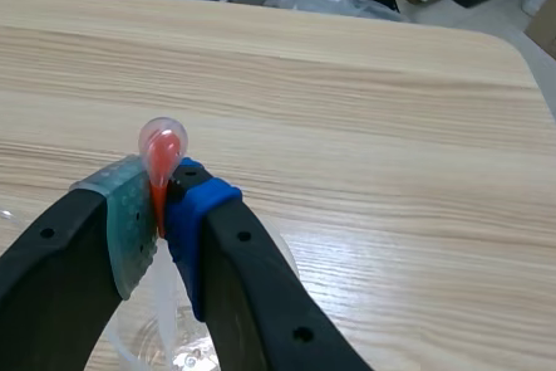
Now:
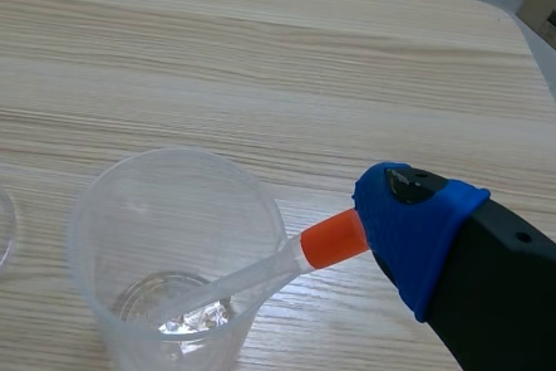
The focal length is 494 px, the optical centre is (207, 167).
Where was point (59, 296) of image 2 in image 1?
hidden
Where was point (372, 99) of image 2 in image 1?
[380, 134]
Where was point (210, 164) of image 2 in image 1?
hidden
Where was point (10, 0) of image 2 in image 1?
[31, 37]
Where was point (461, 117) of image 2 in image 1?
[468, 151]
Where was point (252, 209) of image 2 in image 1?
hidden
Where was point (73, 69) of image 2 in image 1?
[92, 106]
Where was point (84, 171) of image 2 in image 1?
hidden
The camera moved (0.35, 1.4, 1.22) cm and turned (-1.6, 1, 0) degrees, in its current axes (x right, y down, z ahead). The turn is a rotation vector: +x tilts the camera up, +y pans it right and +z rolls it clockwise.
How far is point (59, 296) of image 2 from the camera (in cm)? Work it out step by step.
Match in image 1: hidden, so can't triangulate
Estimated depth ≈ 24.9 cm
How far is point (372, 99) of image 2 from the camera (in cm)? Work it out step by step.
Match in image 1: (380, 134)
Lens distortion: small
Without the rotation = (380, 134) rotated by (1.6, -1, 0) degrees = (371, 120)
Parallax in y = 120 − 99 = 21 px
Pixels from centre = 120 − 167 = -47 px
Depth = (focal length × move down − pixels from centre × move ahead) ÷ parallax = (494 × 1.4 − (-47) × 1.22) ÷ 21 = (691.6 − (-57.34)) ÷ 21 = 748.94 ÷ 21 = 35.7 cm
